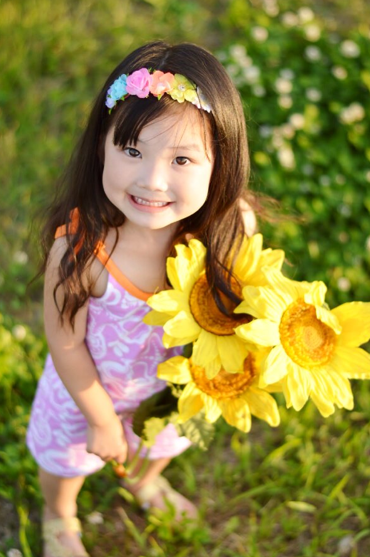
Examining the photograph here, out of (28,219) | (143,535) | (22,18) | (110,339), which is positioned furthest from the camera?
(22,18)

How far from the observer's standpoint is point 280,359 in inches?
46.8

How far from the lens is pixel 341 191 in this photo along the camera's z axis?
8.97 ft

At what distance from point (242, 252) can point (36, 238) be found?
1.38 meters

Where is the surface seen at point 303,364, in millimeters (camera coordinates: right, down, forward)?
(223, 162, 1227)

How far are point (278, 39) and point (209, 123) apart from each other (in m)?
2.12

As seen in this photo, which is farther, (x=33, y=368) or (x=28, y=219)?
(x=28, y=219)

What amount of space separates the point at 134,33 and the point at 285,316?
2554mm

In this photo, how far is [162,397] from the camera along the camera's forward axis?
1503mm

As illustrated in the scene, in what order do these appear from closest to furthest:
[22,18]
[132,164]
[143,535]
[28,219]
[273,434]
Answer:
[132,164] → [143,535] → [273,434] → [28,219] → [22,18]

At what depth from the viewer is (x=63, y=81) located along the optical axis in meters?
3.21

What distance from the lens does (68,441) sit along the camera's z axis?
5.42 feet

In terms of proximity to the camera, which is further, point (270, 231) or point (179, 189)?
point (270, 231)

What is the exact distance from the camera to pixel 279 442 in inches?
87.7

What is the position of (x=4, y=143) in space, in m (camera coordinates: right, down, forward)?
(-0.81, -0.61, 2.93)

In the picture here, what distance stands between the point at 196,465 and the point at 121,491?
296 millimetres

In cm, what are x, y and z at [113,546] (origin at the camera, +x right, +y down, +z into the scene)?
(-21, 79, 192)

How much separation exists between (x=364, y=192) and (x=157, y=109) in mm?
1797

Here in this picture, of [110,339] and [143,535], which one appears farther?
[143,535]

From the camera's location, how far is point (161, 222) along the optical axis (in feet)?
4.06

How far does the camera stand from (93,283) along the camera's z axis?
136cm

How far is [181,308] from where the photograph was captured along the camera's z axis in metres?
1.26

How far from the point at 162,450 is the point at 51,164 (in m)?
1.62
